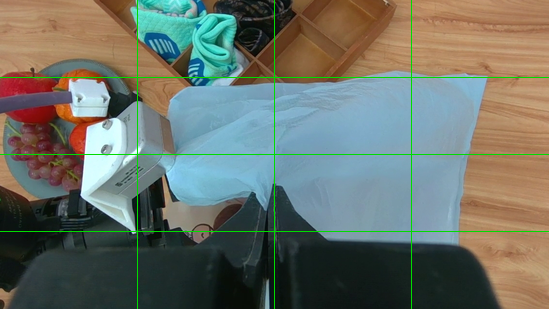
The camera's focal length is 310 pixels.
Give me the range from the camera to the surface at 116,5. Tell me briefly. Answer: Depth: 48.2cm.
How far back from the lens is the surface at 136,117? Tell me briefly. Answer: About 16.9cm.
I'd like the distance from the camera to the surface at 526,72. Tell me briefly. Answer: The depth is 41.5cm.
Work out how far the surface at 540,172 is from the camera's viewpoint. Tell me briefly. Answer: Close to 39.5cm.
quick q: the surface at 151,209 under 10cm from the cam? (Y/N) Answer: N
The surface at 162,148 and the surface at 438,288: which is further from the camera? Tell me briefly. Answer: The surface at 162,148 is more distant.
